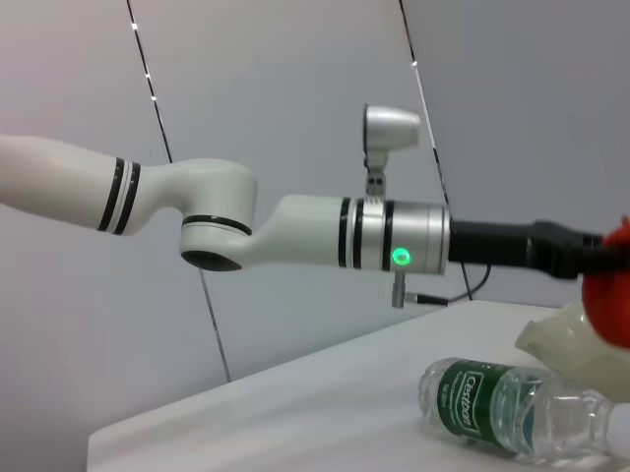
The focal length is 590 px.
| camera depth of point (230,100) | 34.2 inches |
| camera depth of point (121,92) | 32.5 inches |
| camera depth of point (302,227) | 18.4 inches |
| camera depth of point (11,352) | 30.7 inches |
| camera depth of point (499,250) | 17.6 inches |
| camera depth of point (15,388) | 30.7 inches |
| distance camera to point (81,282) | 31.8 inches |
